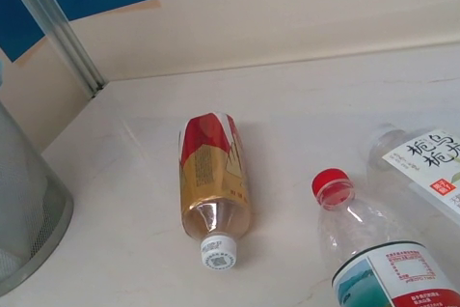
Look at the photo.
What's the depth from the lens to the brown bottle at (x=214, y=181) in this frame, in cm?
34.7 centimetres
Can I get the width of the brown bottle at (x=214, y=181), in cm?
6.4 centimetres
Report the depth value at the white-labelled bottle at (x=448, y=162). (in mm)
276 millimetres
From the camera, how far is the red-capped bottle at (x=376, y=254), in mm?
241 millimetres
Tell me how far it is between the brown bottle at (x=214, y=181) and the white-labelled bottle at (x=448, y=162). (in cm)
18.3 centimetres
